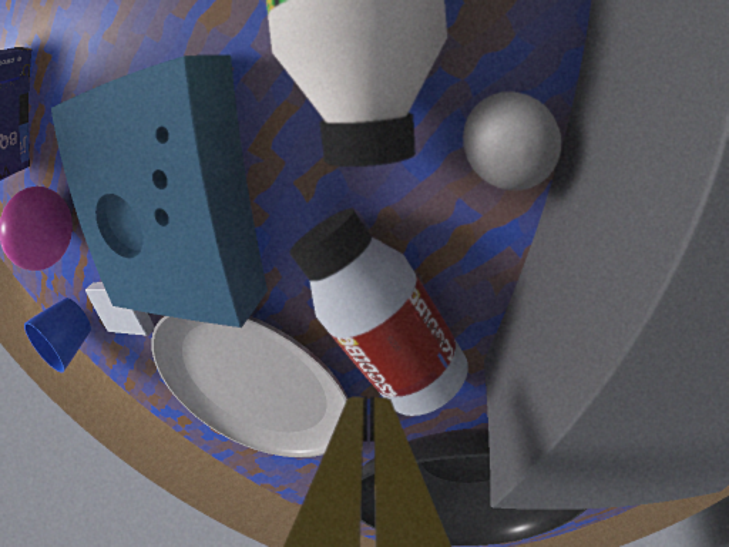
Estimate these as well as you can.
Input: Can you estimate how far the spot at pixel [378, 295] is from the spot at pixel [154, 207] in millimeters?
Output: 102 millimeters
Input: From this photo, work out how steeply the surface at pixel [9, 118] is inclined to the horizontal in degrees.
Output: 90 degrees
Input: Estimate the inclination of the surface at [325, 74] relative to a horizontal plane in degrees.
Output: 34 degrees
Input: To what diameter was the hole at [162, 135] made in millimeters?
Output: 7 millimeters
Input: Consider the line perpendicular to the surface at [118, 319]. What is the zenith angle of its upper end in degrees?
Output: 0 degrees
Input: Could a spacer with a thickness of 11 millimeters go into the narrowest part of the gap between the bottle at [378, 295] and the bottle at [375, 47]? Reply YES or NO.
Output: YES
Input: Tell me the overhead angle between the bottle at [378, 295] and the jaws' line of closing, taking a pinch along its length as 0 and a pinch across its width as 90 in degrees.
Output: 57 degrees
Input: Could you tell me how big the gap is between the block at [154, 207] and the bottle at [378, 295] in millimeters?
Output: 29 millimeters
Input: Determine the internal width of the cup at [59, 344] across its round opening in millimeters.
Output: 51 millimeters
